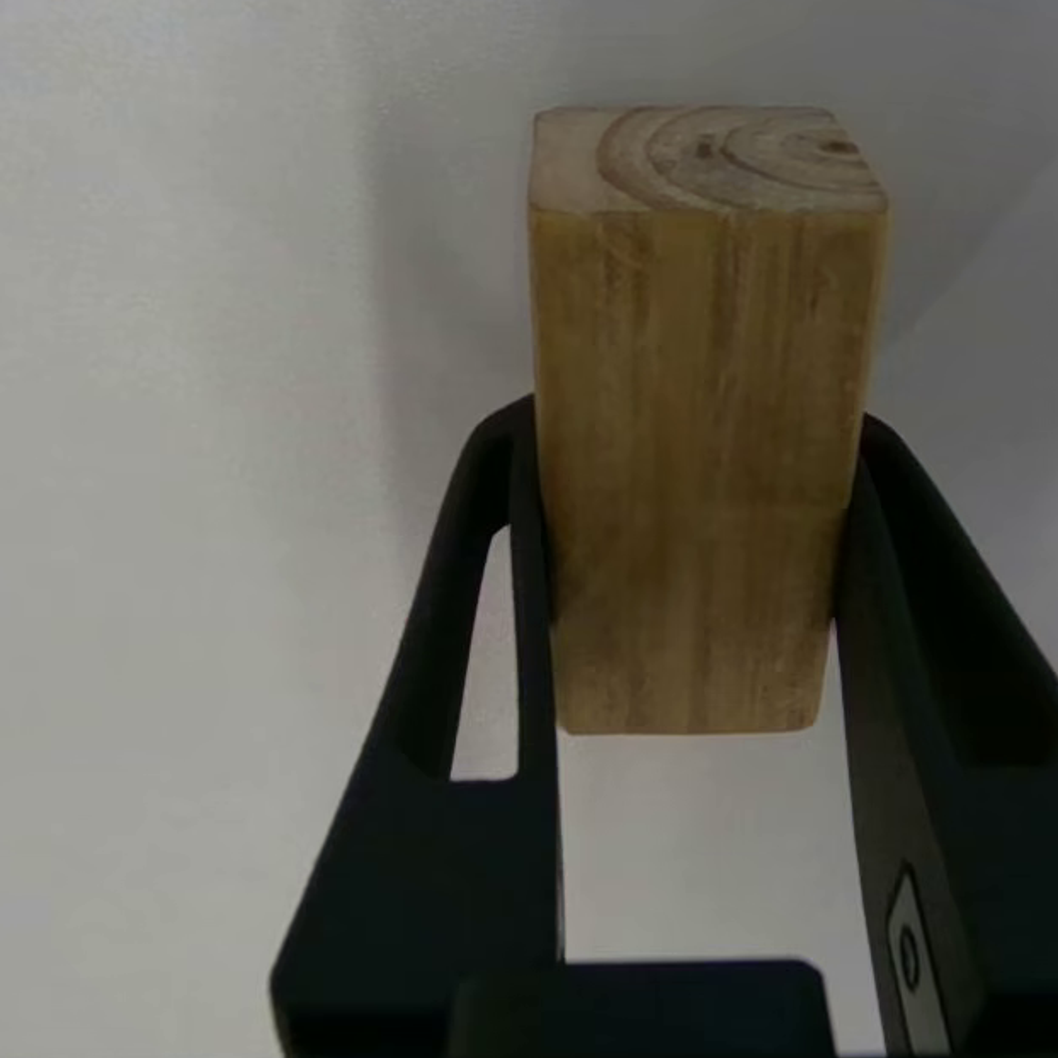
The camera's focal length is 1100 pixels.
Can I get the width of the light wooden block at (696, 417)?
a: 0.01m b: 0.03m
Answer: b
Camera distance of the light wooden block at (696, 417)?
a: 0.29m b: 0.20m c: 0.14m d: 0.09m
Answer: d
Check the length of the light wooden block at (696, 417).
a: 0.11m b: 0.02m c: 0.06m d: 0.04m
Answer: c
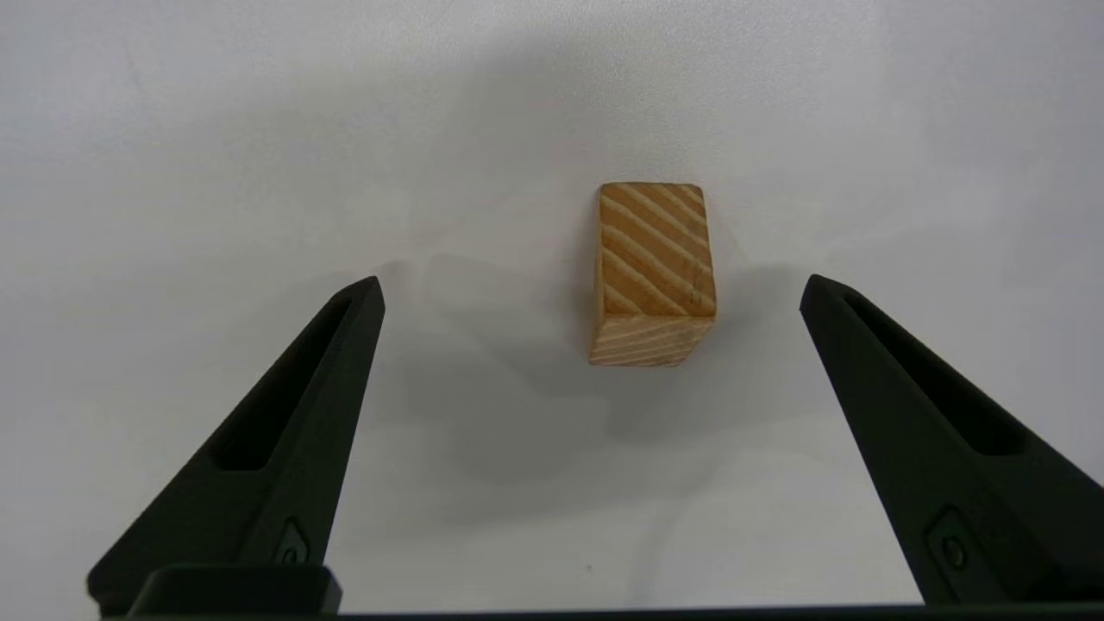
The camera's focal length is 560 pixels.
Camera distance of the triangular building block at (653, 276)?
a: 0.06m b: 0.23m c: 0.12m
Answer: c
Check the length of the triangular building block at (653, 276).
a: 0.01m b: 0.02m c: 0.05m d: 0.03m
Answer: c
